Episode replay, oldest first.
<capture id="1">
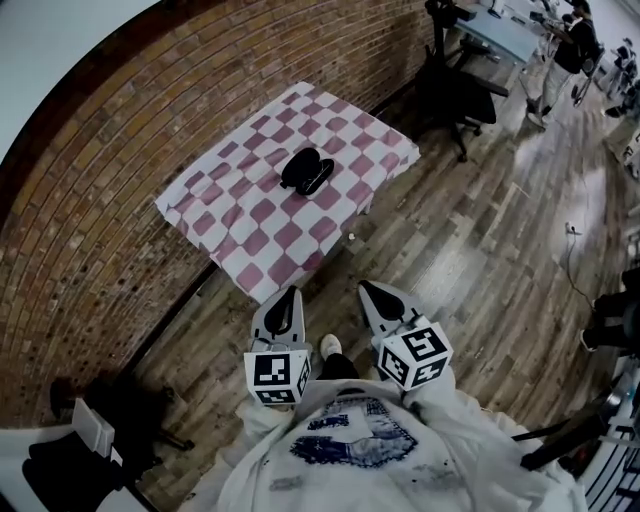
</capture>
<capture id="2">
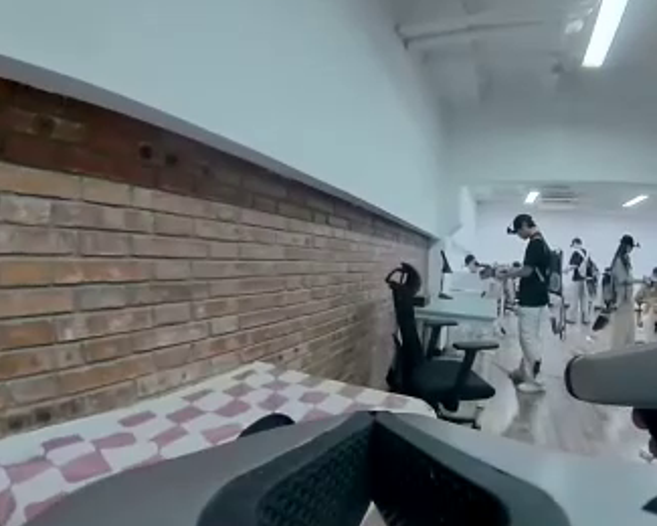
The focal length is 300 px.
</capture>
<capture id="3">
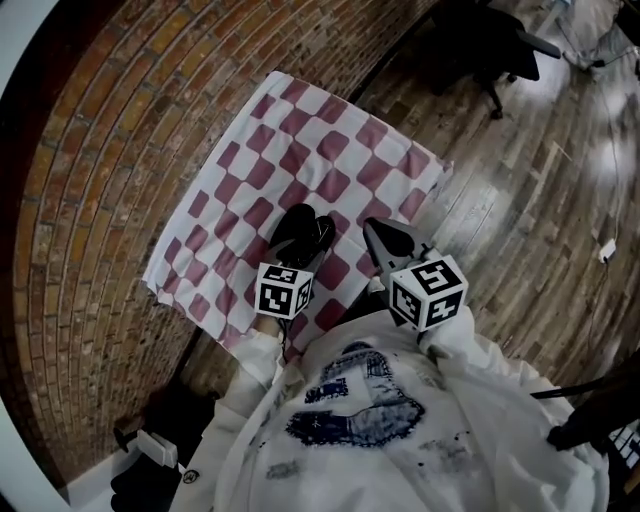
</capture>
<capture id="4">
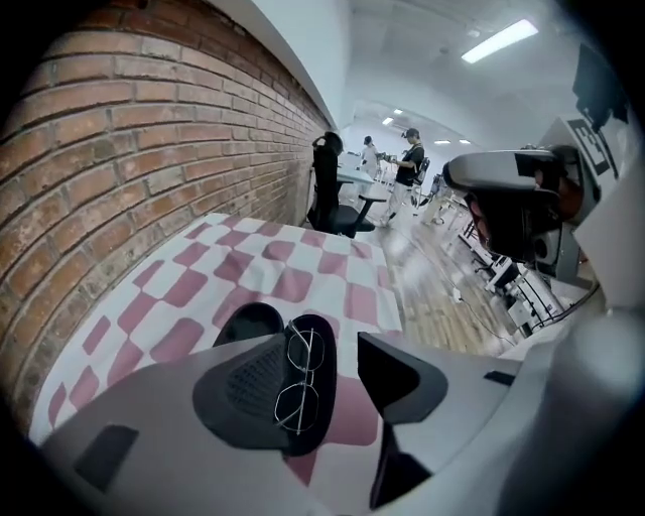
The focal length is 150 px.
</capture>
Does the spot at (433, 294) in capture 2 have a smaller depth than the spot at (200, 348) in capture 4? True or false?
False.
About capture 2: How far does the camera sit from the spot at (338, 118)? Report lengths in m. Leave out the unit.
1.227
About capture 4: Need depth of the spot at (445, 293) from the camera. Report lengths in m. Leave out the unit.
1.402
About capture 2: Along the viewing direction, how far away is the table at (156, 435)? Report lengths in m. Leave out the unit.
0.558
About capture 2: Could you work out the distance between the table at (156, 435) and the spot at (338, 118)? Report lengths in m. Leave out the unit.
1.246
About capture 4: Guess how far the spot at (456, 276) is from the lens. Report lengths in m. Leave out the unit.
1.679
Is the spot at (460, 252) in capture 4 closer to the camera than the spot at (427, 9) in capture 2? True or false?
False.
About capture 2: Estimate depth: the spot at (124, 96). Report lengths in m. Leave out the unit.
0.509
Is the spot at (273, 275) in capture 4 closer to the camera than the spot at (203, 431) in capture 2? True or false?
True.
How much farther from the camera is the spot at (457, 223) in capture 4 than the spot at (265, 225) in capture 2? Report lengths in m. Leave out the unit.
1.955
